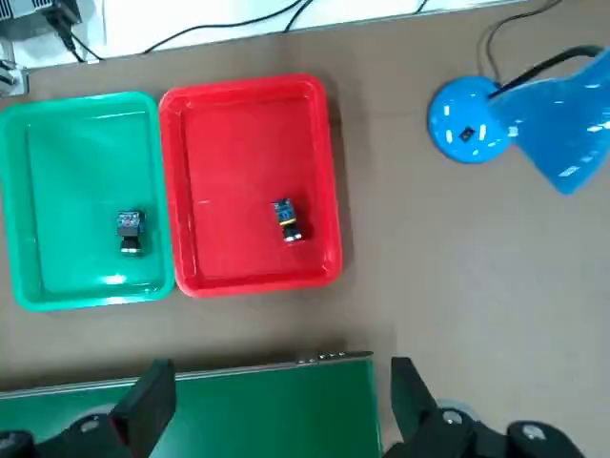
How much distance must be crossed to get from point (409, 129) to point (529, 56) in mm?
227

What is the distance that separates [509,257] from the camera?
0.597 m

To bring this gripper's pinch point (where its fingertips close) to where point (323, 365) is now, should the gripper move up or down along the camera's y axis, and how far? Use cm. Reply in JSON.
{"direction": "down", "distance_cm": 14.2}

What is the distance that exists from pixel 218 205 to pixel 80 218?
9.21 inches

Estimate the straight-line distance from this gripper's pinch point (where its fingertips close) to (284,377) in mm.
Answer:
415

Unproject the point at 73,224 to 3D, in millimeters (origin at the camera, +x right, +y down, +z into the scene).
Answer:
(-388, -10, 611)

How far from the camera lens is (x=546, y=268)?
59.5 cm

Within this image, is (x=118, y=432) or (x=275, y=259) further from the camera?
(x=275, y=259)

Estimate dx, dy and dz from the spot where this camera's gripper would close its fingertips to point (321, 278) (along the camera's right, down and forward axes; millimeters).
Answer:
(32, 19, 417)

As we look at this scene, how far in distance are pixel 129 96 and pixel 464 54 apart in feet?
1.779

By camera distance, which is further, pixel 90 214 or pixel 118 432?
pixel 90 214

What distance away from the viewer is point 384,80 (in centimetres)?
60.0

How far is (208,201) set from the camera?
0.605 m

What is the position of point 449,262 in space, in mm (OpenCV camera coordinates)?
(233, 52, 599)

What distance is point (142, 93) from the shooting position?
57.6 cm

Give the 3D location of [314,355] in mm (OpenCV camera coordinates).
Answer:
(12, 195, 576)

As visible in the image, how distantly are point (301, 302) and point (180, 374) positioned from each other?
213 mm

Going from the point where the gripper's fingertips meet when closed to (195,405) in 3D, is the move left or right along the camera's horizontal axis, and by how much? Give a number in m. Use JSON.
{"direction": "left", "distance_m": 0.154}

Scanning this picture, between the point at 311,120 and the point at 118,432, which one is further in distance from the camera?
the point at 311,120

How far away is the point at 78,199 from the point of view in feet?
2.002

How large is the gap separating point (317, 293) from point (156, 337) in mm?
278

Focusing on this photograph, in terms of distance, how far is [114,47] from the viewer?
0.610 metres

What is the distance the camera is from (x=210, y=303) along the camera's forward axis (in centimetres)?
60.8

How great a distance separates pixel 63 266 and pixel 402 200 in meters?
0.573

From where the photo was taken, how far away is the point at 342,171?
602 mm
